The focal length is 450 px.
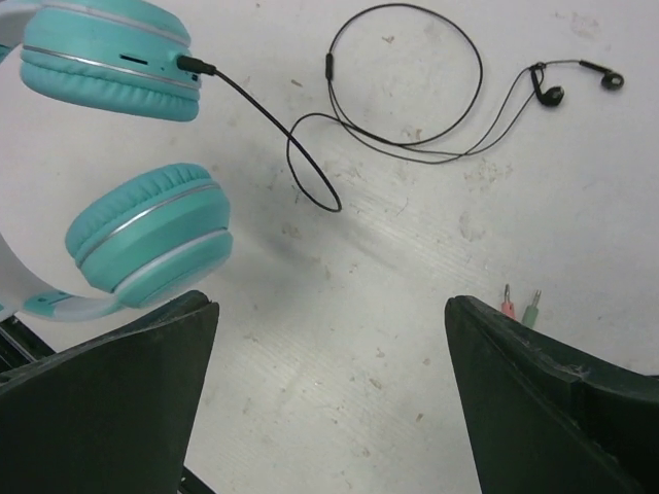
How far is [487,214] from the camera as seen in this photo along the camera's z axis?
0.35 meters

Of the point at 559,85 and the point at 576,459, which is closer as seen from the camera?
the point at 576,459

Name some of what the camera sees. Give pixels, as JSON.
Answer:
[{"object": "thin black cable", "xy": [259, 108]}]

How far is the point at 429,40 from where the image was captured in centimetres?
38.9

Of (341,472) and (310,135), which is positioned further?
(310,135)

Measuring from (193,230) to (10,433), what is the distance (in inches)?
6.93

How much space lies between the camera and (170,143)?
444 mm

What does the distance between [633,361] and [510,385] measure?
0.946ft

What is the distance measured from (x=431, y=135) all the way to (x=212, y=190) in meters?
0.21

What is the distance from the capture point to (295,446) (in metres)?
0.37

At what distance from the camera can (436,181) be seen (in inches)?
14.57

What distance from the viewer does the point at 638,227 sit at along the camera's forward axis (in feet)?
1.07

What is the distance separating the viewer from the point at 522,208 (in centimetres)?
34.9

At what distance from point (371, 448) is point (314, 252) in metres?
0.17

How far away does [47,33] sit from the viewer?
0.633 ft

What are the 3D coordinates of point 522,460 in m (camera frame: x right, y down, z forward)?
(0.039, 0.043, 0.089)

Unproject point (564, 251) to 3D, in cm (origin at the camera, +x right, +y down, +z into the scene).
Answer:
(18.0, 0.3, 33.7)

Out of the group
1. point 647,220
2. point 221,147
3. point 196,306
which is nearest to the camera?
point 196,306
